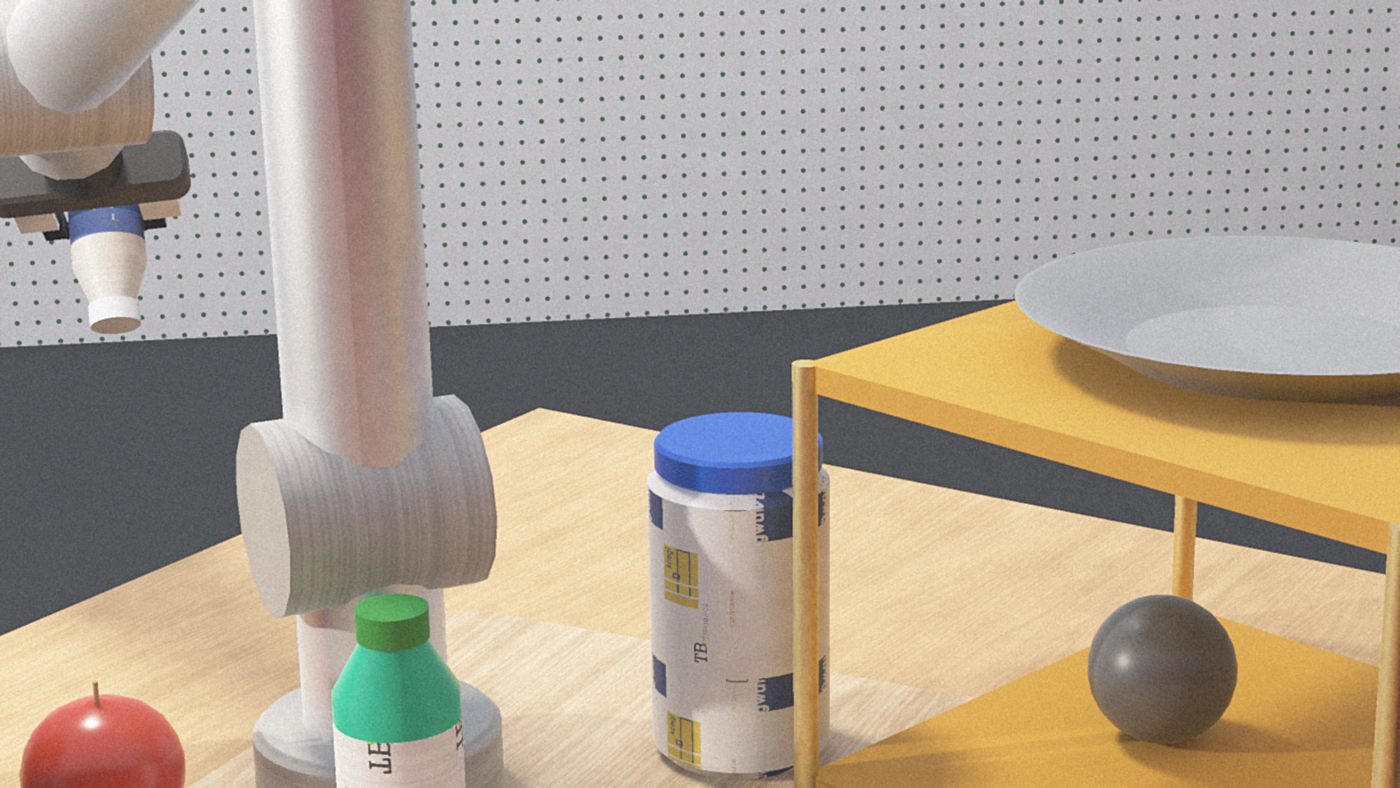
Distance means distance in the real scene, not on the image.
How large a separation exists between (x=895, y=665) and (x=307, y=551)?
34.6 centimetres

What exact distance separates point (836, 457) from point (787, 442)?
2.674 metres

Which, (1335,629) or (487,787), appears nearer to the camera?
(487,787)

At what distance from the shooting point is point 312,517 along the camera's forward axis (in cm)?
105.9

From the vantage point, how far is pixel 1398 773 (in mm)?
899

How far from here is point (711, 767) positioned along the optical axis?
1147 mm

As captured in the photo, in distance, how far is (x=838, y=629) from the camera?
1322 mm

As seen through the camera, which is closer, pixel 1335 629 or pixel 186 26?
pixel 1335 629

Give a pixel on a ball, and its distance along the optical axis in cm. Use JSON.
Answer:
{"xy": [1162, 669], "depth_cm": 111.9}

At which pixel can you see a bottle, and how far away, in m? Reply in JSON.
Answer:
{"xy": [397, 703], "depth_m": 1.027}

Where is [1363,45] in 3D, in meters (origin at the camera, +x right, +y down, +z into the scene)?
(1.186, -0.623, 4.584)

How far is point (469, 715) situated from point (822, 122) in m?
3.434

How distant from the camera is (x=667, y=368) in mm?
4254

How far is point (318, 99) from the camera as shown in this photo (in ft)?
3.381

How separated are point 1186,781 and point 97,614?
23.03 inches

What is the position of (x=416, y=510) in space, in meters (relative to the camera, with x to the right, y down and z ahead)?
(-0.119, 0.049, 1.077)

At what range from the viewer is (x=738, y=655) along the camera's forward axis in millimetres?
1129

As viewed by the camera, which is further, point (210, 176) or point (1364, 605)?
point (210, 176)

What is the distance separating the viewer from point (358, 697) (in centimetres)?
103.0
